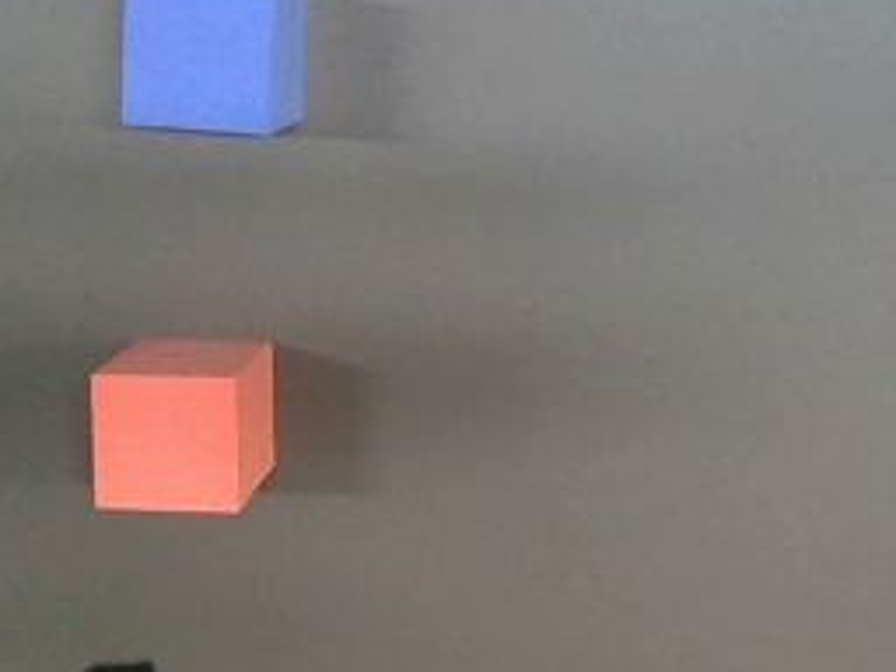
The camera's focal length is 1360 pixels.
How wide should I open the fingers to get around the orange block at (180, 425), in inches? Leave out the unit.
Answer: 3.1
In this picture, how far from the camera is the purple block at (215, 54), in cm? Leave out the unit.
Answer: 54.7
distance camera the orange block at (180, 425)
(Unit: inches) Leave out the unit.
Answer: 22.5
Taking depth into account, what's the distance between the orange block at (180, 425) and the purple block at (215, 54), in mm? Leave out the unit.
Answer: 158
